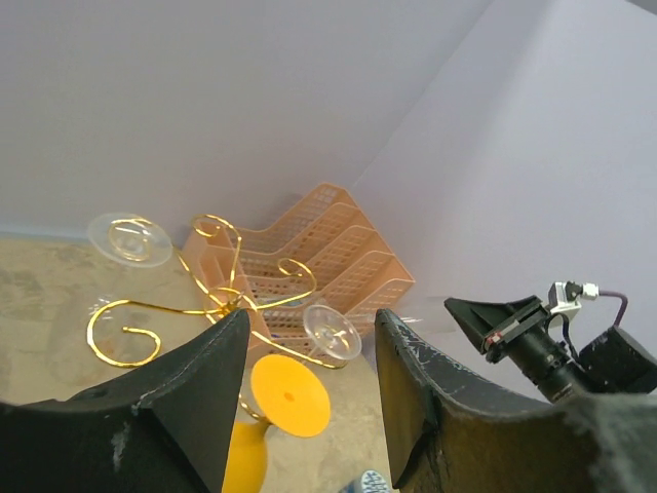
[request] How far does the camera sit from the spot at (51,163)?
1. 14.1 inches
2. 25.9 inches
[reply] 2
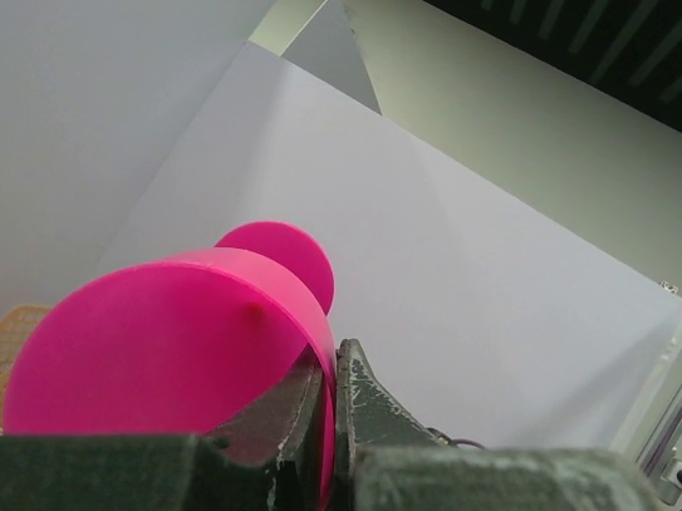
[request] How far does the camera sit from the spot at (131,19)?
1. 30.6 inches
2. 10.8 inches
3. 18.2 inches
[reply] 1
